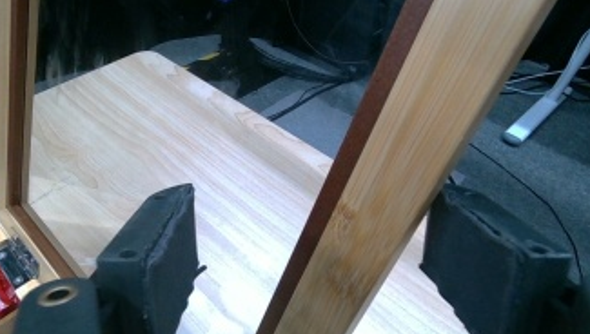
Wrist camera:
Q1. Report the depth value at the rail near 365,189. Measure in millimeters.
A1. 94

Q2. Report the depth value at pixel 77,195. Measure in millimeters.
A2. 213

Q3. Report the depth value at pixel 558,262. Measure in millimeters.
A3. 67

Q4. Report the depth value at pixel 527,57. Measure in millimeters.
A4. 1855

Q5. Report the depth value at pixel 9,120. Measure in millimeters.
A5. 209

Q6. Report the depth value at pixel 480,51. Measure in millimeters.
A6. 77

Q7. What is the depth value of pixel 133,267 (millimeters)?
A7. 65

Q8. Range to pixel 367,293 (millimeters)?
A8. 99

